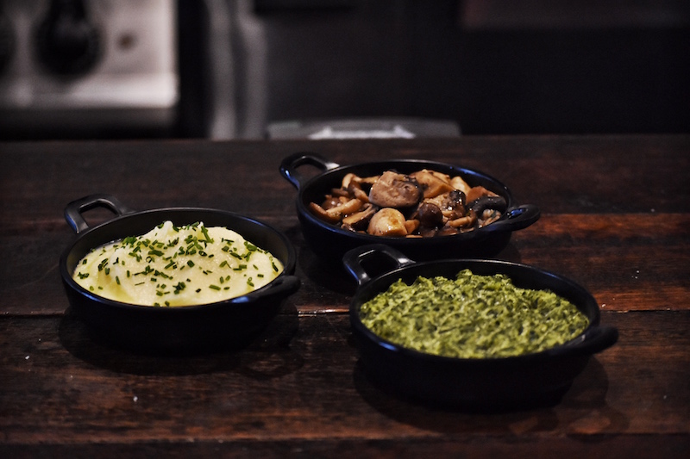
Euclidean distance the green spinach puree at (472, 316) to the sliced mushroom at (394, 191) (cm) = 16
the black cast iron dish at (460, 371) distance to camera (cm) = 66
viewer distance to the green spinach puree at (472, 316) (cm) = 70
